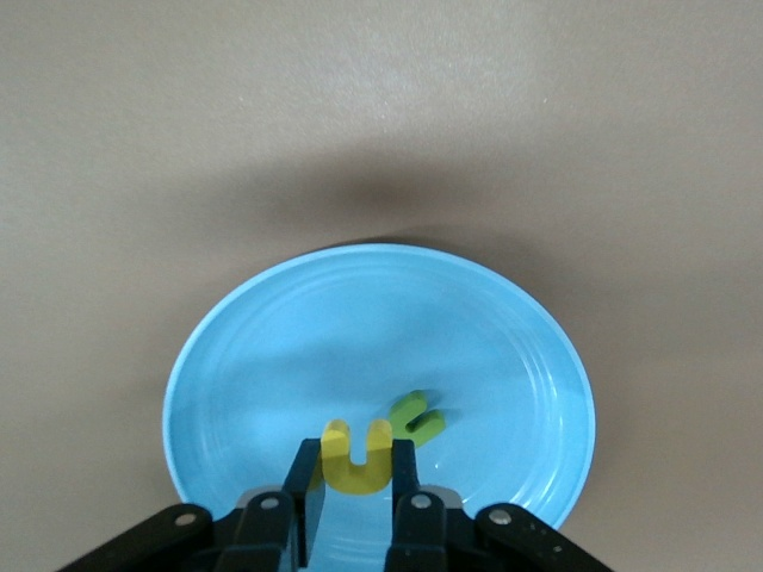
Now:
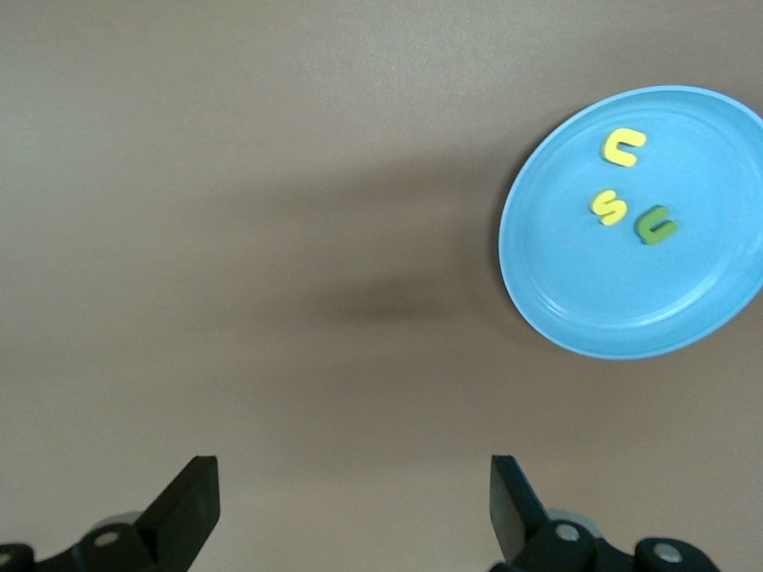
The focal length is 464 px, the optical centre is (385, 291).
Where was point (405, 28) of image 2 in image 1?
out of view
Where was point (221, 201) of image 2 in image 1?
out of view
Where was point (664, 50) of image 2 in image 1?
[373, 184]
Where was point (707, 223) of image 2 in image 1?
[486, 416]
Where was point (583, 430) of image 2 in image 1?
out of view
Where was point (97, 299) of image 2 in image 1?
out of view
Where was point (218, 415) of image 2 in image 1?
out of view
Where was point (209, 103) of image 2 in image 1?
out of view
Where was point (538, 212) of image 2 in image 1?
[232, 417]
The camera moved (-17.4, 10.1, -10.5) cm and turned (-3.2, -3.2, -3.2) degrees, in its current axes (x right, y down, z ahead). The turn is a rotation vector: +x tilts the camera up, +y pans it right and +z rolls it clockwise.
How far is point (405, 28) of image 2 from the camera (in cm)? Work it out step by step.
Same point in image 1: out of view, so can't triangulate
Estimated depth ≈ 30.2 cm
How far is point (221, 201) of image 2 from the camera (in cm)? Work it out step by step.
Same point in image 1: out of view, so can't triangulate
Estimated depth ≈ 35.1 cm
